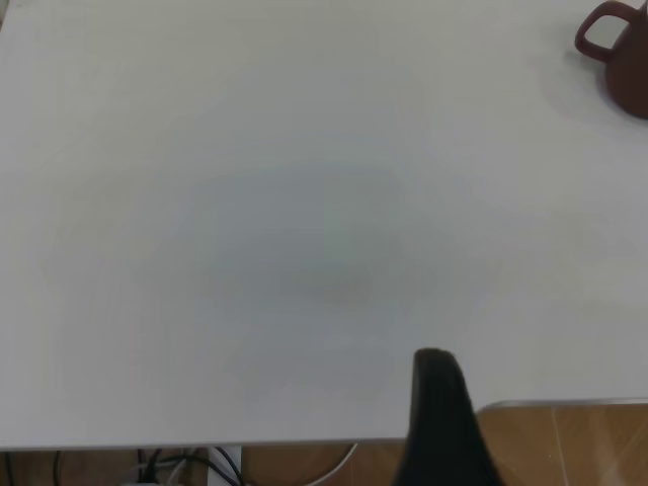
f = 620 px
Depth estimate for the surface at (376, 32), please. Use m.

From the lens, the surface at (376, 32) is about 0.616 meters away.

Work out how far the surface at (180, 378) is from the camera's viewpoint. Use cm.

In camera coordinates, the surface at (180, 378) has a depth of 47.0 centimeters.

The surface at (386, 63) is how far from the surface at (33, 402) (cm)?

The distance separating the surface at (33, 402) and the surface at (386, 63) is roughly 42.3 centimeters.

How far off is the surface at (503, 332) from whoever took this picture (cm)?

The camera sees the surface at (503, 332) at a depth of 48.6 centimeters.

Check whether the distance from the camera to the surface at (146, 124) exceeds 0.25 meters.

yes

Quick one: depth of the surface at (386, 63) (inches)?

The surface at (386, 63) appears at a camera distance of 23.6 inches.

